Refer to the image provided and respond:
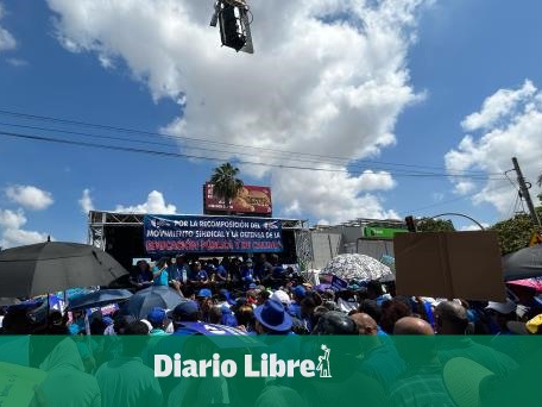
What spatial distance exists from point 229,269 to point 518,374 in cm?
1465

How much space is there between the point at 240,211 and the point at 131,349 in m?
39.9

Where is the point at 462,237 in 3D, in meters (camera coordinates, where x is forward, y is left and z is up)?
(4.04, -1.98, -0.35)

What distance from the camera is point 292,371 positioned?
3.02 meters

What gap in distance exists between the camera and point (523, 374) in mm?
1688

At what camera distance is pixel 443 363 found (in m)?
2.50

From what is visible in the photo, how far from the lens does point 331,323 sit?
2.94 m

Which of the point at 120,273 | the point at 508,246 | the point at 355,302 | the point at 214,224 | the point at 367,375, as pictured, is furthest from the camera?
the point at 508,246

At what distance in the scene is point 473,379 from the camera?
233cm

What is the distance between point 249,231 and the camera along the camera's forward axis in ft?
59.8

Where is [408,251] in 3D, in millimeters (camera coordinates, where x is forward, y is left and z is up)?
(4418, -1563, -555)

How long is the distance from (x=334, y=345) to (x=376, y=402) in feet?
2.04

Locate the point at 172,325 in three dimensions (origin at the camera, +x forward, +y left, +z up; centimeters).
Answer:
(475, 127, -158)

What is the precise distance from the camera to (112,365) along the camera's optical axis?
2614mm

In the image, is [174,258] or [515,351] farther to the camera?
[174,258]

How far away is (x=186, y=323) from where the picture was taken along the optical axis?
3522 mm

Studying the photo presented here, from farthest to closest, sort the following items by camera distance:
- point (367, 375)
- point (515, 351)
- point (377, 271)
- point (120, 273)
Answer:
1. point (377, 271)
2. point (120, 273)
3. point (515, 351)
4. point (367, 375)

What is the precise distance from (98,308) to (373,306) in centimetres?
515

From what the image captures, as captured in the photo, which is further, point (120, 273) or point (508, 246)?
point (508, 246)

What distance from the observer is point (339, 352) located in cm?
276

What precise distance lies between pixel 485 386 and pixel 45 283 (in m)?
3.92

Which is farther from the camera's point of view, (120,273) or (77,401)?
(120,273)

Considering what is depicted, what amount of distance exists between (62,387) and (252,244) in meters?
16.4
